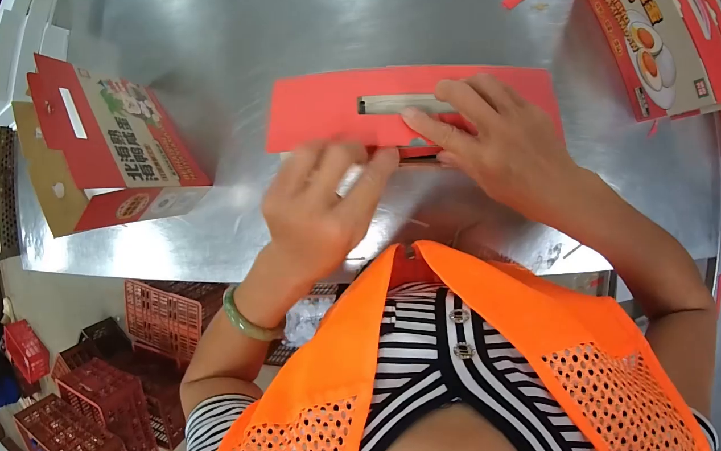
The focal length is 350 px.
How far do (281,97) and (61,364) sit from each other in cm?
170.1

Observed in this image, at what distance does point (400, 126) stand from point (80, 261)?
0.793m

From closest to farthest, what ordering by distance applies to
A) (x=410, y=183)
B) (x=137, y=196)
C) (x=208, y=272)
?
(x=137, y=196)
(x=410, y=183)
(x=208, y=272)

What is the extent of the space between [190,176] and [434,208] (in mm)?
399

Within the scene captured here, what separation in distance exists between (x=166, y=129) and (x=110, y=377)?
102.9cm

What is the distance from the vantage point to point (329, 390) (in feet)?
0.669

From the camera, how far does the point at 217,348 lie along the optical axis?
32.0cm

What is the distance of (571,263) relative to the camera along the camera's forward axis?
502mm

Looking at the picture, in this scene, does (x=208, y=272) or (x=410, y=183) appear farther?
(x=208, y=272)

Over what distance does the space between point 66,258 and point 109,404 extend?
0.571 meters

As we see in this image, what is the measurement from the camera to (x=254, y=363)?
0.329 m

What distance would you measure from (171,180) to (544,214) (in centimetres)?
49.0

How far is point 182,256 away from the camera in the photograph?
0.598 meters

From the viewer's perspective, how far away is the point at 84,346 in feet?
4.046

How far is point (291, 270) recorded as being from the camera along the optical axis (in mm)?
282

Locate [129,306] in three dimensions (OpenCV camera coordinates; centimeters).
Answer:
(-98.6, 34.8, 123.3)

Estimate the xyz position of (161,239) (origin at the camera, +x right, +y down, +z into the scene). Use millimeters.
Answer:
(-388, 26, 603)

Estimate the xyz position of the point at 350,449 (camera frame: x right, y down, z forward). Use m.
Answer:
(-0.004, 0.128, 0.170)

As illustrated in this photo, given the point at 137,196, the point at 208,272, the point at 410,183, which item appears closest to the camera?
the point at 137,196

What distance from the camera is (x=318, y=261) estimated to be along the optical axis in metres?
0.276

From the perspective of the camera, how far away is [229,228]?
582 millimetres
